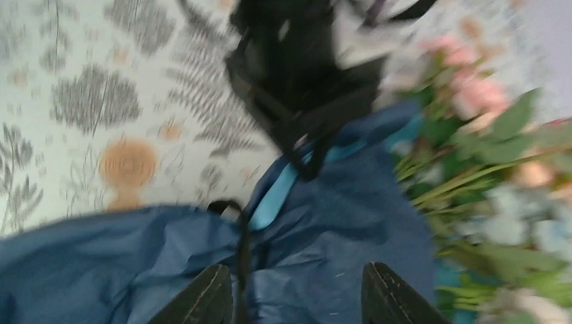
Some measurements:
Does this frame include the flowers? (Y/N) Y
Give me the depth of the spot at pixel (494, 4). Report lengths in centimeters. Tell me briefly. About 54.1 centimetres from the camera.
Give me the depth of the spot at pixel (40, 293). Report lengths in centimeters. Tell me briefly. About 17.3 centimetres.
